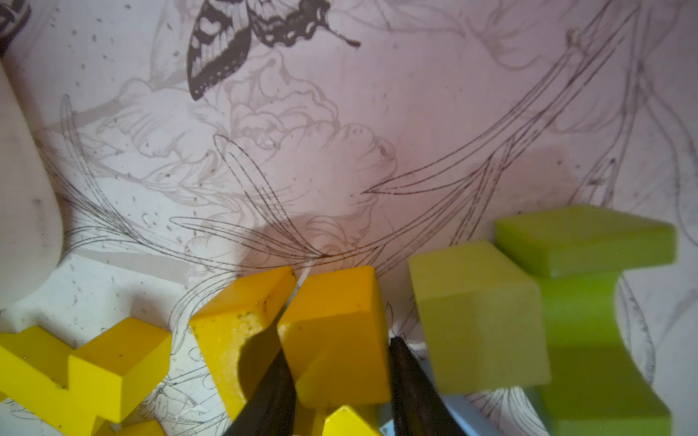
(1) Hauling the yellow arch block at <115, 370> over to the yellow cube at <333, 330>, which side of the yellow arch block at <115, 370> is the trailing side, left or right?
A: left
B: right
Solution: A: left
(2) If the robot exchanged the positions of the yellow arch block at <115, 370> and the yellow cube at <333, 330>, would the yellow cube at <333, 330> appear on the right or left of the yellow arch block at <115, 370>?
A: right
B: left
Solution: B: left
